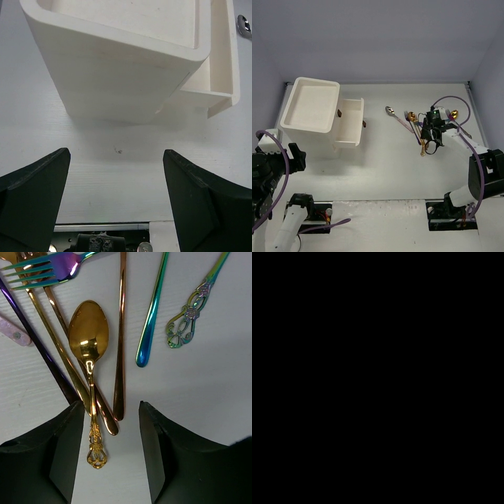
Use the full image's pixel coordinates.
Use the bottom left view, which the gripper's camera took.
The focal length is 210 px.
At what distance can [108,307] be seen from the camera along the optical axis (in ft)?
0.59

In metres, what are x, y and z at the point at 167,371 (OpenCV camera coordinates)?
(0.039, -0.006, 0.198)

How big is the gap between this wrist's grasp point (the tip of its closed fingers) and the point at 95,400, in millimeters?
51

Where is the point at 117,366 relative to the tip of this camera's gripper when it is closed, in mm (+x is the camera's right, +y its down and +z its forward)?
(3, -31, 43)

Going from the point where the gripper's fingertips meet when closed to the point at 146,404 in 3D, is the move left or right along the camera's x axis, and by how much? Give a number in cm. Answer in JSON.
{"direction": "right", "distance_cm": 2.4}

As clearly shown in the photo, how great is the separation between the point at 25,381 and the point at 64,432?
123mm

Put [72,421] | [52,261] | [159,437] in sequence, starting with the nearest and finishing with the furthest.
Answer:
[159,437], [72,421], [52,261]

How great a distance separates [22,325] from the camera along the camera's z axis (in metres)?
0.18

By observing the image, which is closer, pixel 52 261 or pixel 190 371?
pixel 52 261

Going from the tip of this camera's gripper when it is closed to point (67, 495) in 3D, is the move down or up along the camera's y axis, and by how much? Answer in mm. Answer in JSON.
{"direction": "down", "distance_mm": 37}

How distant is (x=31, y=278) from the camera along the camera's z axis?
0.17m

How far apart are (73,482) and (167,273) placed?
0.575 feet

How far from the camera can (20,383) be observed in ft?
0.62

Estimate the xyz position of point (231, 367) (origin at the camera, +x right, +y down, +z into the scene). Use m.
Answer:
(0.099, -0.010, 0.201)

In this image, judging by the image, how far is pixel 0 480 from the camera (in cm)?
4.6

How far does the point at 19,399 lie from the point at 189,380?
0.539ft

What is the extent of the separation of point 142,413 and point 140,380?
0.07 metres

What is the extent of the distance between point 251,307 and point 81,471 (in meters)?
0.23

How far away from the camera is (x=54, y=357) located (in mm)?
187

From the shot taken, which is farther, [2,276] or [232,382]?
[232,382]

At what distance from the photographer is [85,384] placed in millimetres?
195

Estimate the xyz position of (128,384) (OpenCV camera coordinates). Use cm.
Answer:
(0.2, 0.6, 19.8)

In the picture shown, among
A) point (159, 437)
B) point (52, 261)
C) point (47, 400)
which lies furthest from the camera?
point (47, 400)

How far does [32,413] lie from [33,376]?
0.04m

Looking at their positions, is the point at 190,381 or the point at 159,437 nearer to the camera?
the point at 159,437

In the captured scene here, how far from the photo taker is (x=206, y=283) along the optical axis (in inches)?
7.12

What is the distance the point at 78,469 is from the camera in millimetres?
214
